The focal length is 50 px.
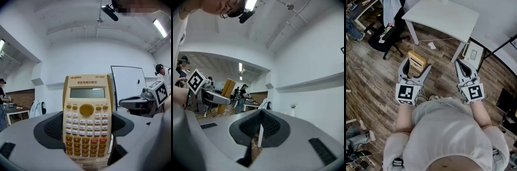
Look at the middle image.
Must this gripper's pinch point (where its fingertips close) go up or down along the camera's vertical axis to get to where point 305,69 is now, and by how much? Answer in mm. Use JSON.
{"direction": "up", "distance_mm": 360}

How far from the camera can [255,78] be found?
194.03 inches

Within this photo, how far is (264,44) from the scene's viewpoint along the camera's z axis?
189.5cm

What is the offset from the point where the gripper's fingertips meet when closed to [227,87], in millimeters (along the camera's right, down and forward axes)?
(-115, -43, 65)

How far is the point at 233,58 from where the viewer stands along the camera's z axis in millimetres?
1445

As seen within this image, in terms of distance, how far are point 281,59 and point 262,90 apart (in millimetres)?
1802

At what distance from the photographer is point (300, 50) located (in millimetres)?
828

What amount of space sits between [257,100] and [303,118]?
10.618ft

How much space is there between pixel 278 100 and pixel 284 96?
0.27 metres

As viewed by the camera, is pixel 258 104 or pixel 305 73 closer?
pixel 305 73

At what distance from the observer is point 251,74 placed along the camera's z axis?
16.824 ft

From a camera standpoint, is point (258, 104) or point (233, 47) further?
point (258, 104)

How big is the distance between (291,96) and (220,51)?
8.409 feet

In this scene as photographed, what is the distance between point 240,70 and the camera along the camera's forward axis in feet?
12.45

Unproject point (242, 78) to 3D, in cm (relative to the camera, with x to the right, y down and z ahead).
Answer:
(-202.7, -80.6, 616.7)

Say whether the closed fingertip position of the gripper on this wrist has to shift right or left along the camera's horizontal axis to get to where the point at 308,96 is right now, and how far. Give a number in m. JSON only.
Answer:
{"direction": "right", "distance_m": 0.936}

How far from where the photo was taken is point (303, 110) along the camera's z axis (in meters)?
0.70

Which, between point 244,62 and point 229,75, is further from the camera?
point 229,75

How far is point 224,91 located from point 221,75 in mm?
7020

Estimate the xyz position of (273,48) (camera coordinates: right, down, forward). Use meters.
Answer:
(0.629, -1.614, 1.861)

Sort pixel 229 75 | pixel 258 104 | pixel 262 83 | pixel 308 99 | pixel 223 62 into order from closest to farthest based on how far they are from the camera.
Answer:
pixel 308 99 < pixel 258 104 < pixel 262 83 < pixel 223 62 < pixel 229 75

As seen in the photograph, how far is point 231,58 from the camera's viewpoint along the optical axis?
151.2cm

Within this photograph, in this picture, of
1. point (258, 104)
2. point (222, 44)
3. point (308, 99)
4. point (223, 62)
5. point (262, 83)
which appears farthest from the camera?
point (223, 62)

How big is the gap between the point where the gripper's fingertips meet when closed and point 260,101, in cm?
305.0

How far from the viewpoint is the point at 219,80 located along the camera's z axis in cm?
538.4

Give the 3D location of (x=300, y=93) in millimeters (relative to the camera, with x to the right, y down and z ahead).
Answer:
(893, 176, 880)

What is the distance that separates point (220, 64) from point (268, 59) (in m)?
5.00
